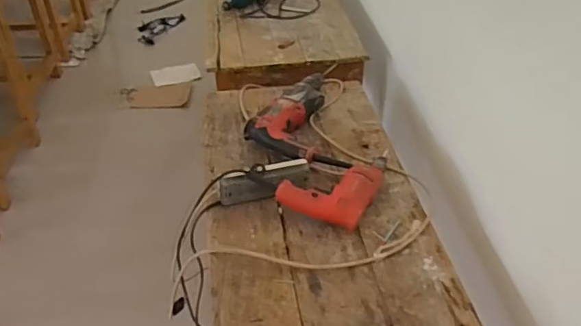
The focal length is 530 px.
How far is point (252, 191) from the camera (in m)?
1.070
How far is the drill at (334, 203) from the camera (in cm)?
112.4
